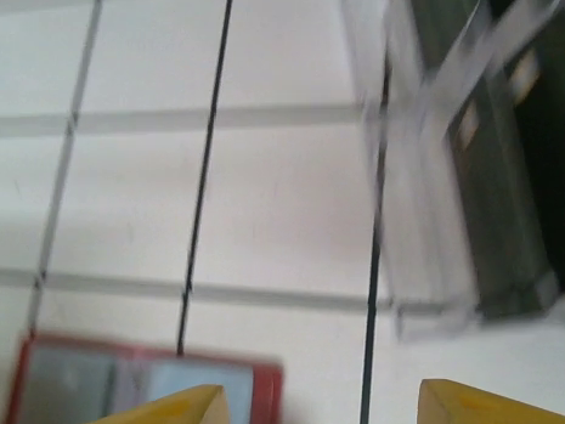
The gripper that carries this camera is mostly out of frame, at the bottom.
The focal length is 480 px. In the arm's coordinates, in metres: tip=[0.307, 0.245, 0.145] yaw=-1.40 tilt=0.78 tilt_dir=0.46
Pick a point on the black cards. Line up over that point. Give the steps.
Black cards: at (493, 177)
Going straight down, the gripper lands at: (400, 384)
Offset right in the picture ≈ 0.047 m
Offset up in the picture ≈ 0.078 m
Picture right, in the arm's axes = (cos(yaw), sin(yaw)) = (cos(-1.40), sin(-1.40)) = (0.170, -0.985)
Picture up, in the arm's axes = (-sin(yaw), cos(yaw)) = (0.985, 0.170)
Move = offset right · picture right + offset up · picture up = 0.047 · (0.170, -0.985) + 0.078 · (0.985, 0.170) = (0.085, -0.033) m
New position = tip + move = (0.307, 0.245) + (0.085, -0.033) = (0.392, 0.212) m
Length of the move = √(0.085² + (-0.033)²) = 0.091 m
Lined up already (within 0.02 m)? 0.091 ≥ 0.02, so no
